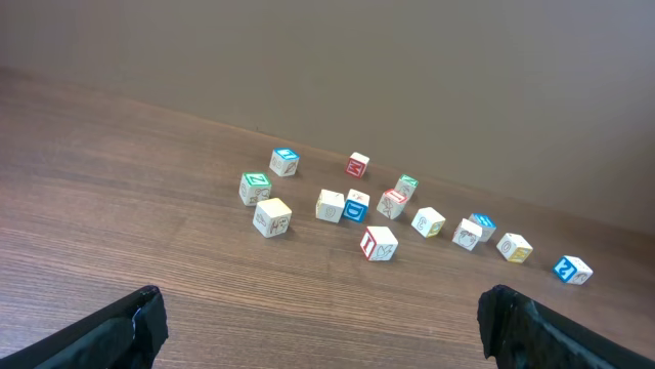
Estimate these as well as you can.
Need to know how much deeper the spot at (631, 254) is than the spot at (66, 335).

approximately 59.6 cm

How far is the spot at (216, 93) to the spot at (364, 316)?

approximately 44.5 cm

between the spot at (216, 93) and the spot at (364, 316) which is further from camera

the spot at (216, 93)

